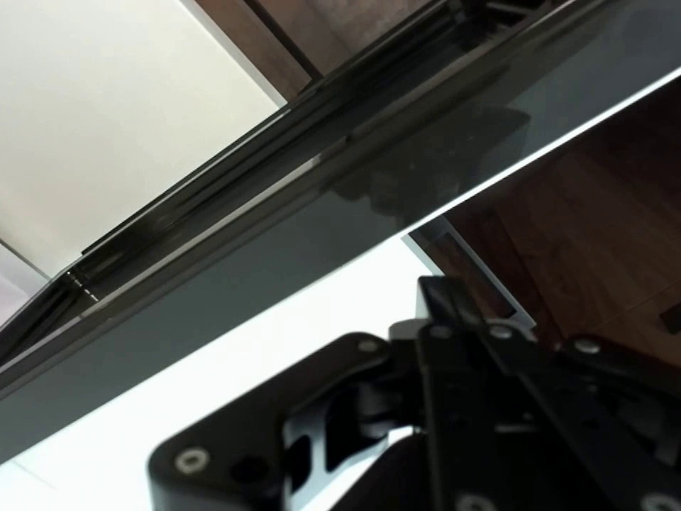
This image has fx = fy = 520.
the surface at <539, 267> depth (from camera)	105.4cm.
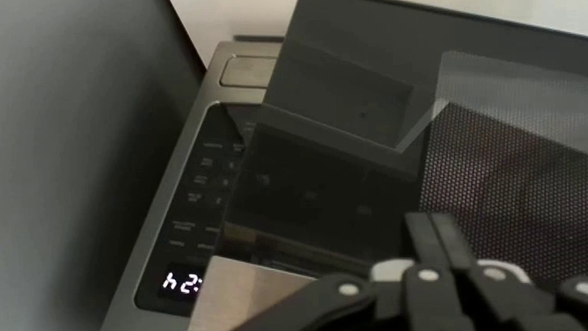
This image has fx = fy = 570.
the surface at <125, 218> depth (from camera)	49.8cm.
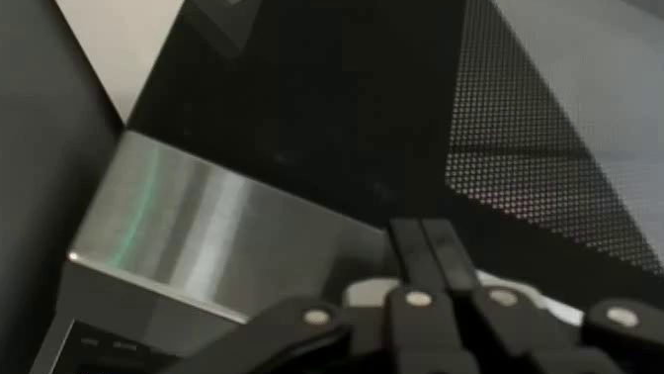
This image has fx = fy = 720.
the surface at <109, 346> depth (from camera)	43.5cm.
